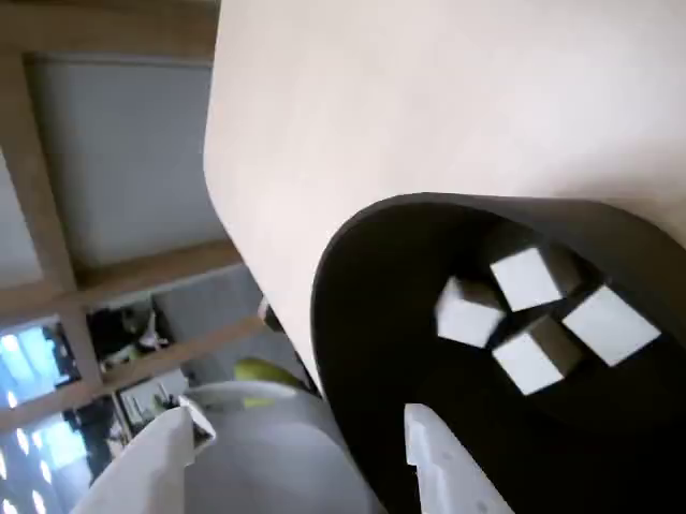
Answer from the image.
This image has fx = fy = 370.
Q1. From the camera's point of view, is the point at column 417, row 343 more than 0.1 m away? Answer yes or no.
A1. yes

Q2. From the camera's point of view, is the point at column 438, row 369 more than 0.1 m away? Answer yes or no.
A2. yes

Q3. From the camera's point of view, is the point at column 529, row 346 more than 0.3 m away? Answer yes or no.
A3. no

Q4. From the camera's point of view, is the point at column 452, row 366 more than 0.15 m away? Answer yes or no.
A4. yes

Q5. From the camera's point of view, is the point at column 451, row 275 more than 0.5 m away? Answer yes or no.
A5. no

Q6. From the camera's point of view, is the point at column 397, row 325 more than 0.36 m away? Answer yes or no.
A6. no

